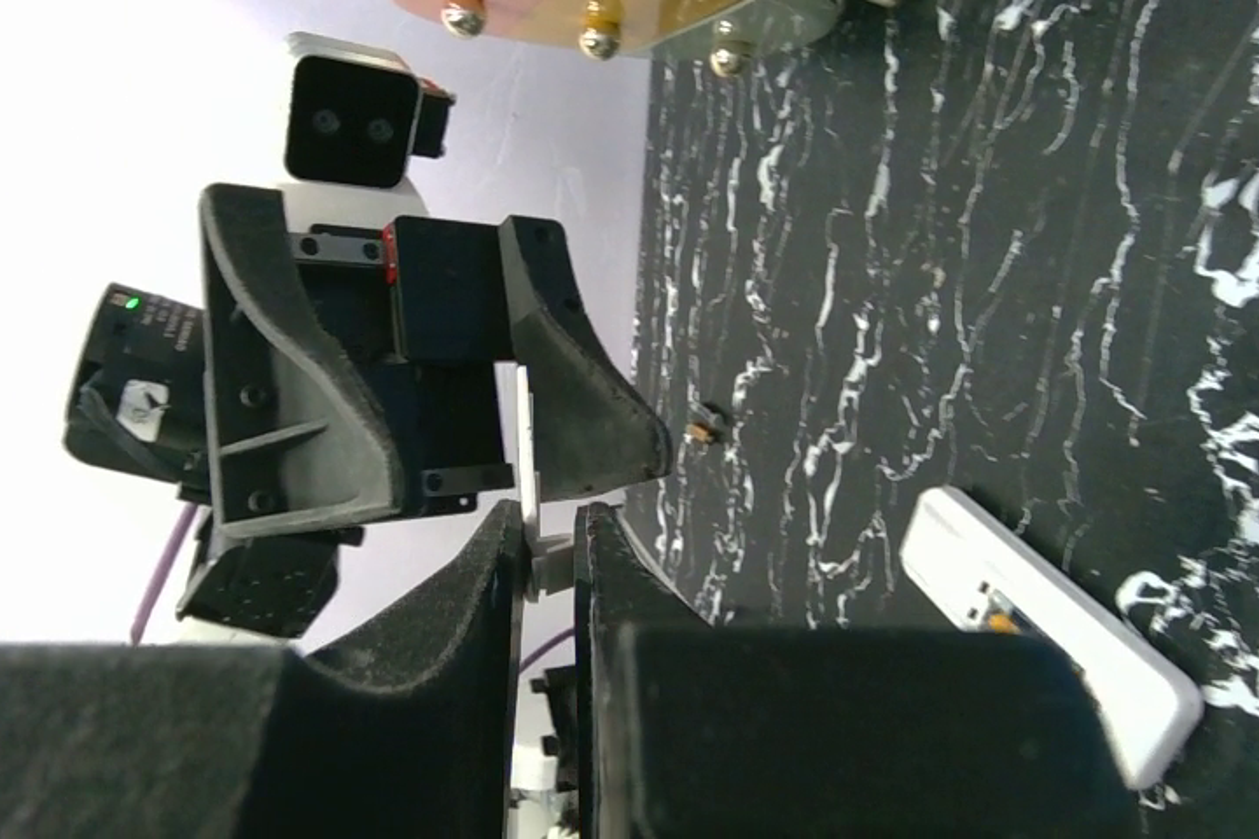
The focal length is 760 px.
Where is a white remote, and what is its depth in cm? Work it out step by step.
Location: (999, 589)
Endpoints: (916, 507), (1178, 749)
Apparent span = √((1178 - 916)² + (749 - 507)²) = 357 px
Actual span ≈ 13.0 cm
Depth = focal length · actual span / apparent span = 760 · 13.0 / 357 = 27.7 cm
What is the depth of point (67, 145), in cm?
63.7
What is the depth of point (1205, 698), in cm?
24.3
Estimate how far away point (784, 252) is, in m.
0.492
